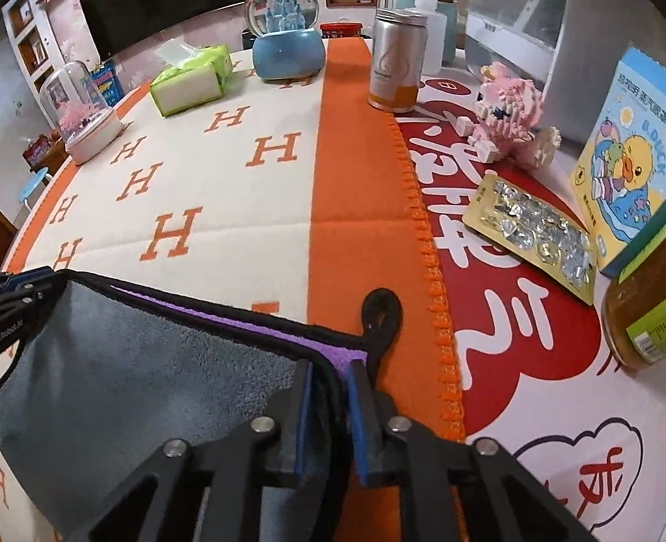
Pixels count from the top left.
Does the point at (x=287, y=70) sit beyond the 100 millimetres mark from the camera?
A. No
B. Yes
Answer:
B. Yes
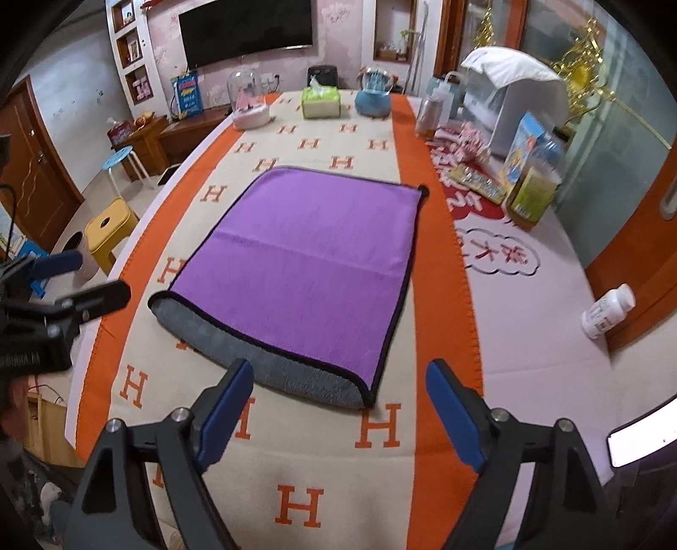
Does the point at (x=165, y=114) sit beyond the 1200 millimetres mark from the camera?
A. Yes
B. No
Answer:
A. Yes
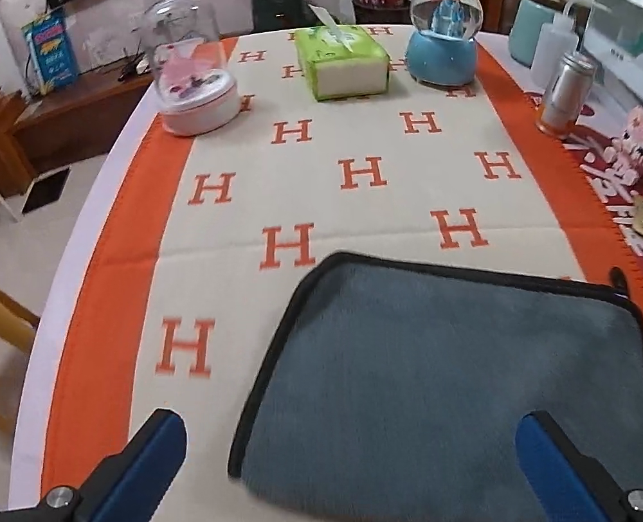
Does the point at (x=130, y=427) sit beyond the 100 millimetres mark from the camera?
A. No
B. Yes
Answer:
B. Yes
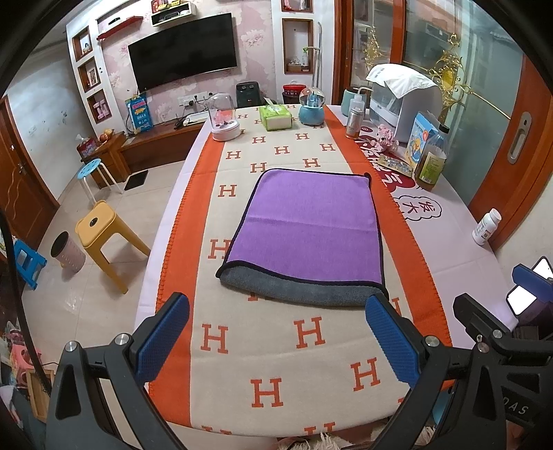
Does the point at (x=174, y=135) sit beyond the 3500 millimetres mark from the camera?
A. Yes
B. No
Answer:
B. No
